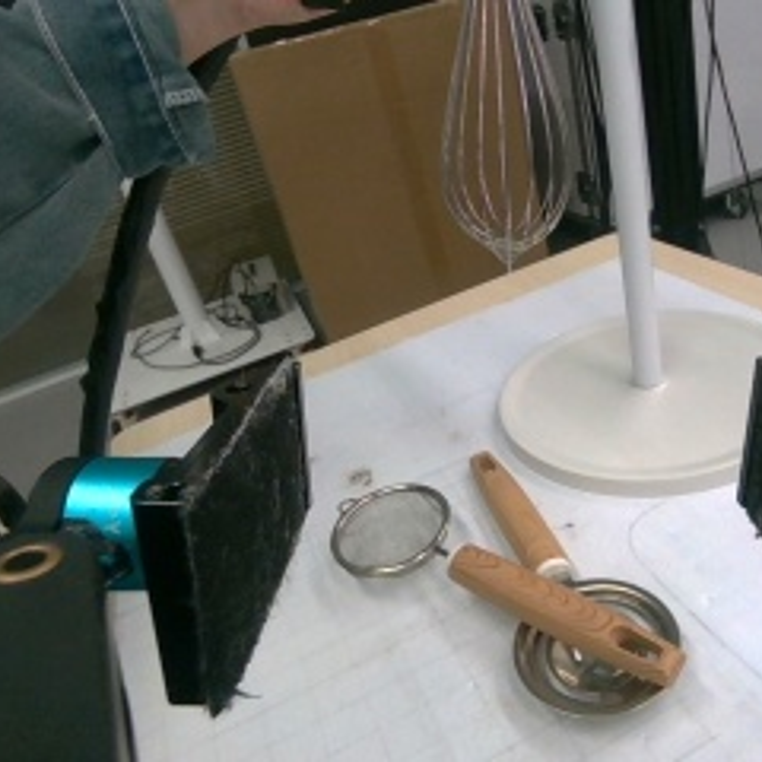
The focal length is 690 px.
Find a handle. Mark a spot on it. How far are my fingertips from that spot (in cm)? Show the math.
Where the fingertips would meet: at (509, 420), depth: about 11.2 cm
Handle: at (579, 620), depth: about 29.6 cm
Forward = object depth - fingertip depth = 29.6 - 11.2 = 18.4 cm
Right of the fingertips: about 4.5 cm
Down from the fingertips: about 9.7 cm
Straight-line distance = sqrt(forward^2 + right^2 + down^2) = sqrt(18.4^2 + 4.5^2 + 9.7^2) = 21.3 cm
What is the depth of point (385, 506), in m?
0.441
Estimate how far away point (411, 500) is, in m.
0.440
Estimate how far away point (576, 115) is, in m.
2.202
